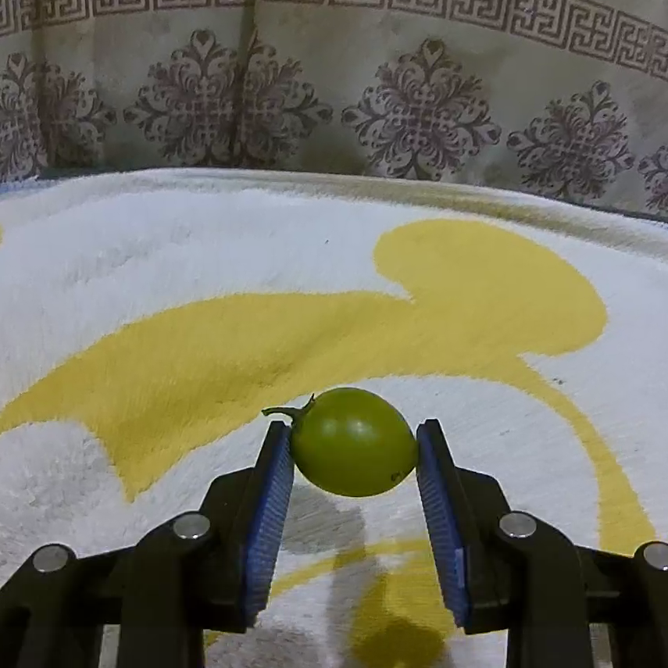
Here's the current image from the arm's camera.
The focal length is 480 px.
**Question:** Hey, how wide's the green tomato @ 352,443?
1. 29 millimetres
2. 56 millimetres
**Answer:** 1

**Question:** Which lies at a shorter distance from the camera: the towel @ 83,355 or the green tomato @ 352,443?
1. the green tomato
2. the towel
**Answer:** 1

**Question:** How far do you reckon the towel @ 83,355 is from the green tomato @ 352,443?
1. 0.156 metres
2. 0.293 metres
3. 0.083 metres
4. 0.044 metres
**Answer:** 1

